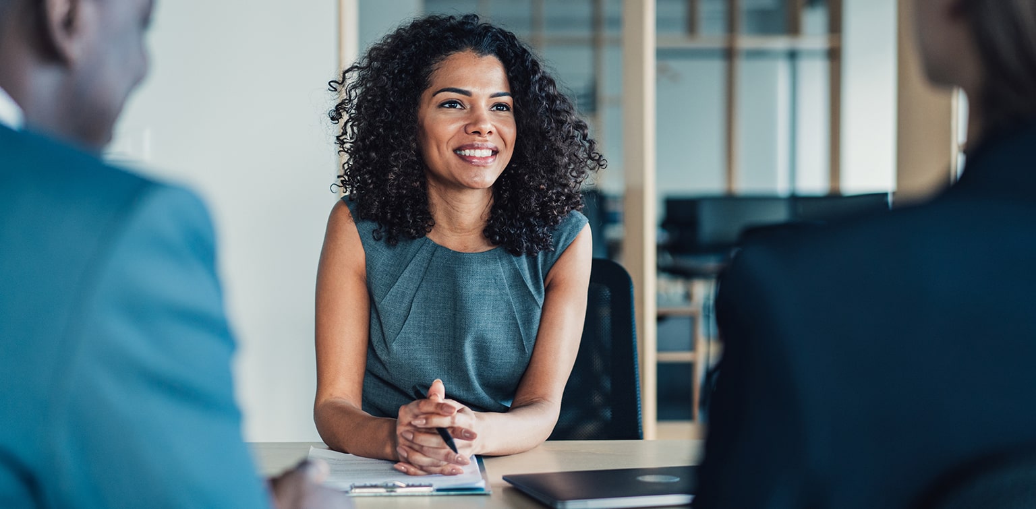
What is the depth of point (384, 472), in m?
1.148
